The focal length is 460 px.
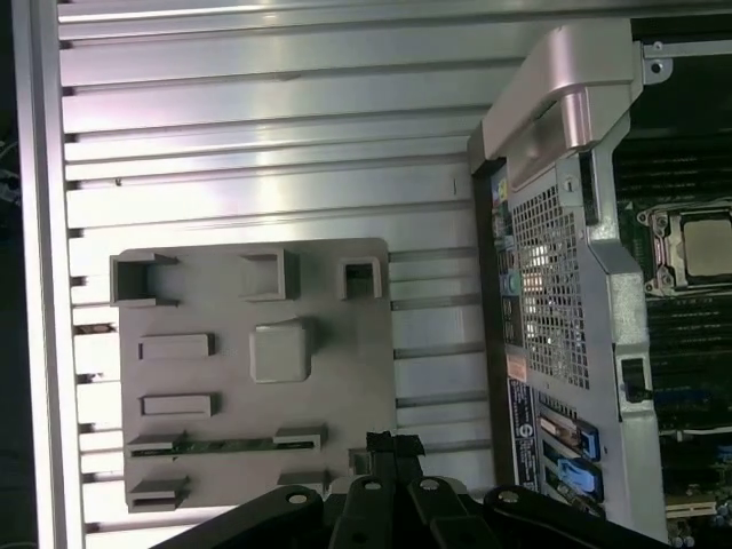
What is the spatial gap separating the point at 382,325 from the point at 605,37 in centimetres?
23.8

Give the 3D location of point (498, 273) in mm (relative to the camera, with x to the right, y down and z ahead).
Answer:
(105, -6, 355)

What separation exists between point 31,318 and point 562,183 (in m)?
0.402

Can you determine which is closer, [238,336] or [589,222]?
[589,222]

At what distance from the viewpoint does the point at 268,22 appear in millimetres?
379

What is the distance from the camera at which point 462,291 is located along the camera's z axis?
373mm

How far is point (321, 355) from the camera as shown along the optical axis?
362 millimetres

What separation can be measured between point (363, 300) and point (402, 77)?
0.623 feet

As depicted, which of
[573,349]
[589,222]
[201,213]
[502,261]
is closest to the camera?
[589,222]

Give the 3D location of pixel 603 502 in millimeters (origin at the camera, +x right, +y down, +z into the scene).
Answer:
(119, 110, 222)

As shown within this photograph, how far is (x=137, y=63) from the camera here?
14.78 inches

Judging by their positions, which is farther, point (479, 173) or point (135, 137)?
point (135, 137)

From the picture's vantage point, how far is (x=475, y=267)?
0.374 m

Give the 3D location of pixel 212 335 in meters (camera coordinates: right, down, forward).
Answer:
(-0.120, 0.043, 0.357)

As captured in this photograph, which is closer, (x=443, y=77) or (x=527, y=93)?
(x=527, y=93)

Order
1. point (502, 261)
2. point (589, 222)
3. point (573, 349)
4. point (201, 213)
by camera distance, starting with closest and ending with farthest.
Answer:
point (589, 222) → point (573, 349) → point (502, 261) → point (201, 213)

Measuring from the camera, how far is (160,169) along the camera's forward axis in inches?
14.67

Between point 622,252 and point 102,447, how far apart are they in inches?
15.59

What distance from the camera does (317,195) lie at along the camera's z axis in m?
0.374

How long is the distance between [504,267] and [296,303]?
164mm

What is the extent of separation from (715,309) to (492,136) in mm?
233

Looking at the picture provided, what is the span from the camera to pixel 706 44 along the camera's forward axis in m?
0.211

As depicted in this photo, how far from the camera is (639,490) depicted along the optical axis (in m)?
0.201
